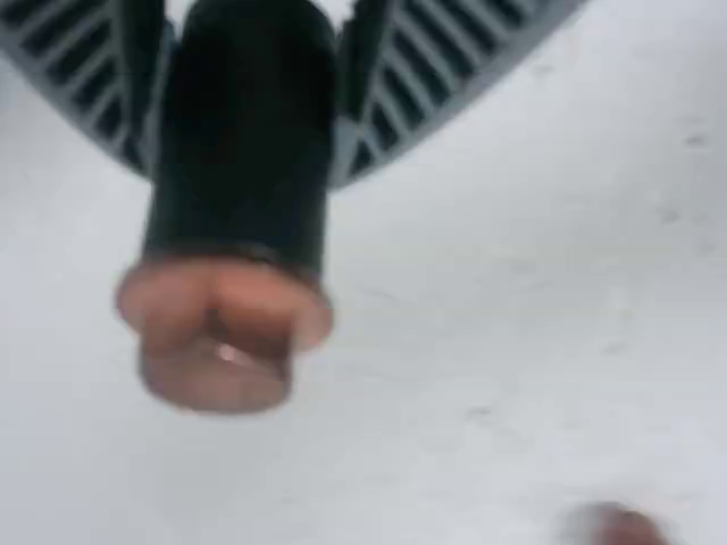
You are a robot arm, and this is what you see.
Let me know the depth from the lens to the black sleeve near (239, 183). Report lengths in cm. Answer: 9.9 centimeters
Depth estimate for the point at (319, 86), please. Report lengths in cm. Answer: 11.7 centimeters
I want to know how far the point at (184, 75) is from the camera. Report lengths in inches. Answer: 4.4 inches
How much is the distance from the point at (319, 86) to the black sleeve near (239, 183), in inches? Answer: 1.3 inches
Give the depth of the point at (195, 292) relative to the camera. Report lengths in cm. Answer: 9.6 centimeters
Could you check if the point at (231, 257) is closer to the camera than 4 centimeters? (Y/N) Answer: N
